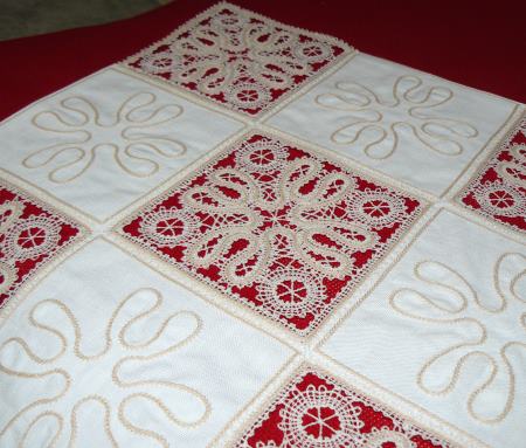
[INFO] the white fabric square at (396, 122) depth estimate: 73.6 cm.
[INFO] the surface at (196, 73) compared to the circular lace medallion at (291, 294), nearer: The circular lace medallion at (291, 294).
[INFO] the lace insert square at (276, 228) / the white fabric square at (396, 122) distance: 15.8 cm.
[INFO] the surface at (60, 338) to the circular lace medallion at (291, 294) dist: 15.1 cm.
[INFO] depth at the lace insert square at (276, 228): 64.5 cm.
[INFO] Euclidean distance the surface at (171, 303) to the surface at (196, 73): 27.1 cm.
